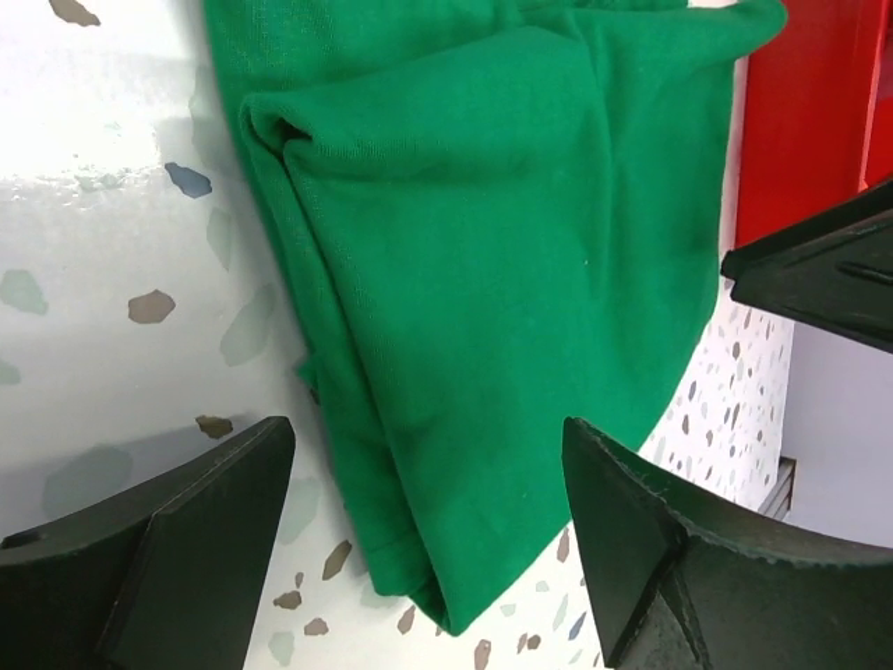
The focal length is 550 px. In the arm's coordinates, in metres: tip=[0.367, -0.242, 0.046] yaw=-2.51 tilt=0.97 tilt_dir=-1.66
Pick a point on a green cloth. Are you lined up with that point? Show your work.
Green cloth: at (484, 177)
Spot straight below the gripper: (407, 422)
Offset right in the image ≈ 0.027 m
Offset up in the image ≈ 0.069 m
Image right, in the arm's axes = (cos(yaw), sin(yaw)) = (cos(-2.51), sin(-2.51)) = (-0.807, -0.590)
Image up, in the arm's axes = (-sin(yaw), cos(yaw)) = (0.590, -0.807)
Move = offset right × image right + offset up × image up = 0.027 × (-0.807, -0.590) + 0.069 × (0.590, -0.807) = (0.019, -0.072) m
Goal = tip + move = (0.367, -0.242) + (0.019, -0.072) = (0.386, -0.314) m
Length of the move = √(0.019² + (-0.072)²) = 0.074 m
Lined up (within 0.02 m)? 0.074 ≥ 0.02, so no
